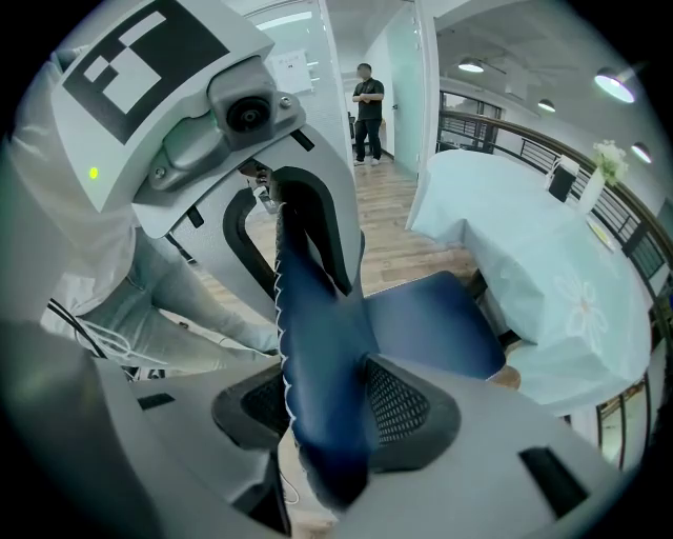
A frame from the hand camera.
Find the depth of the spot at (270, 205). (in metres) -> 1.823 metres
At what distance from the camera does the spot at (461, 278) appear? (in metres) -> 0.937 metres
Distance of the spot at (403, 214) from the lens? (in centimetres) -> 146.5 centimetres
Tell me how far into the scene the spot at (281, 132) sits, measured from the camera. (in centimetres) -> 7.9 centimetres
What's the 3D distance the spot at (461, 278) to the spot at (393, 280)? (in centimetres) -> 49.1 centimetres
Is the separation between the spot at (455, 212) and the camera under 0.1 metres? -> no
